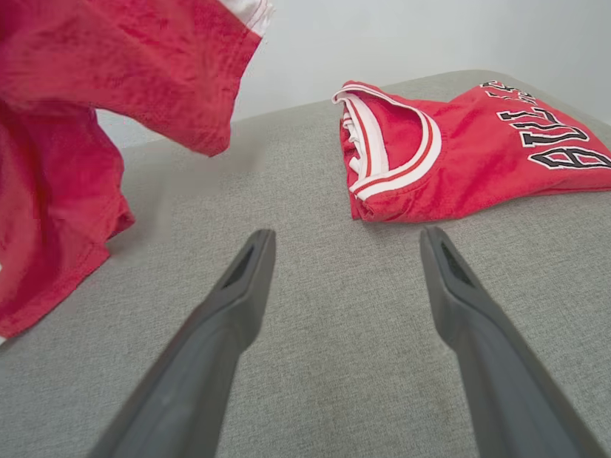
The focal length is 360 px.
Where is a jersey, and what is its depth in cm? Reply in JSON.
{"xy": [478, 150], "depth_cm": 27.0}
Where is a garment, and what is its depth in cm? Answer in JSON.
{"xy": [35, 83], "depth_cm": 21.2}
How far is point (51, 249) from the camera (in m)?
0.247
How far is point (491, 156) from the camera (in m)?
0.266
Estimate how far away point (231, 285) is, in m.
0.087
